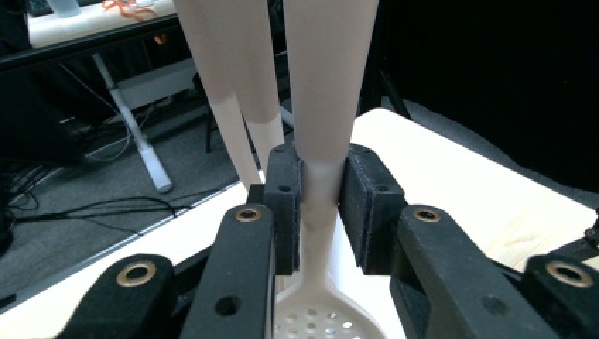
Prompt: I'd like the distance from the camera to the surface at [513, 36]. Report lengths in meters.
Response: Estimated at 1.030 m.

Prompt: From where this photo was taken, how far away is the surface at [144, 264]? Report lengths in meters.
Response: Maybe 0.061 m.

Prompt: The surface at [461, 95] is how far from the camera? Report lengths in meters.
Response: Close to 1.298 m.

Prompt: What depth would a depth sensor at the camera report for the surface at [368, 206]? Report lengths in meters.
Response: 0.081 m or so.

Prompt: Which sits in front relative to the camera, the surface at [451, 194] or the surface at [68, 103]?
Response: The surface at [451, 194] is closest.

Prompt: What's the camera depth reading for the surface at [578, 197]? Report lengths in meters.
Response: Its depth is about 1.097 m.

